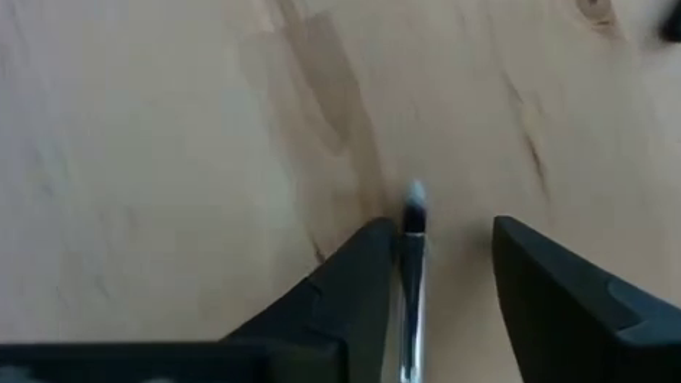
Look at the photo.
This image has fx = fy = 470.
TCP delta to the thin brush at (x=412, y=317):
left by 0.8cm / down by 1.4cm / back by 0.9cm
